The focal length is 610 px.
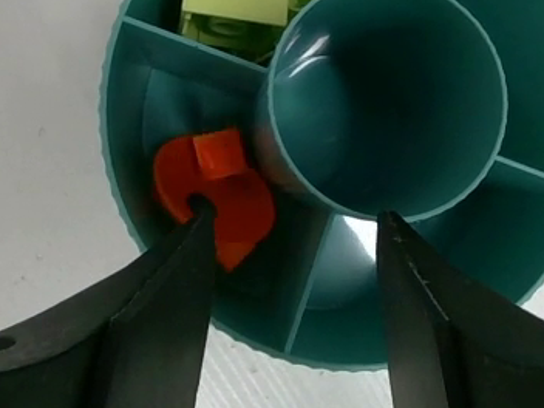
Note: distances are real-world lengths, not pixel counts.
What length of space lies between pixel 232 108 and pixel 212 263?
10.3 cm

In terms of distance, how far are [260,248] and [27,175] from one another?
4.05 inches

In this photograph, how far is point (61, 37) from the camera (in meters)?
0.253

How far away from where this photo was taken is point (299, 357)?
17.6cm

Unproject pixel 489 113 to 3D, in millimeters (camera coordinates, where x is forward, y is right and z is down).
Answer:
(154, 57, -23)

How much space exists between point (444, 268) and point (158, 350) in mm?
49

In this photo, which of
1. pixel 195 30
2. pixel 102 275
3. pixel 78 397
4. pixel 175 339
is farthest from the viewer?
pixel 102 275

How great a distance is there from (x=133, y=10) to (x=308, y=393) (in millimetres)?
177

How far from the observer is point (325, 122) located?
0.240 m

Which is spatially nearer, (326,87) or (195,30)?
(195,30)

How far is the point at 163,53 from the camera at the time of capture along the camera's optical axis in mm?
190

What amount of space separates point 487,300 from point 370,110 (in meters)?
0.152

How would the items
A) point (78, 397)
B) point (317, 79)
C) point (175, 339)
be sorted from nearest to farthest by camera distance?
point (78, 397)
point (175, 339)
point (317, 79)

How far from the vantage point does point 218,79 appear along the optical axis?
0.674 ft

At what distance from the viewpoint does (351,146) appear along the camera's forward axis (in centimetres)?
23.9

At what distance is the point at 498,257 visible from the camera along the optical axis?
0.203 meters

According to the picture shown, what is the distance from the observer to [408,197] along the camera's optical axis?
176 millimetres

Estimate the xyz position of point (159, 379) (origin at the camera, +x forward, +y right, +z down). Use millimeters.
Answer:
(102, -18, 28)

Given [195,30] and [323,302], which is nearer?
[195,30]

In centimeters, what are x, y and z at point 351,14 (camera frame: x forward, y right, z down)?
(17.2, 2.3, -5.5)

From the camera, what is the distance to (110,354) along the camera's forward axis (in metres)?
0.079

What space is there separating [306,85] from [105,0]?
93 millimetres

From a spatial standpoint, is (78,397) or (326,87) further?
(326,87)
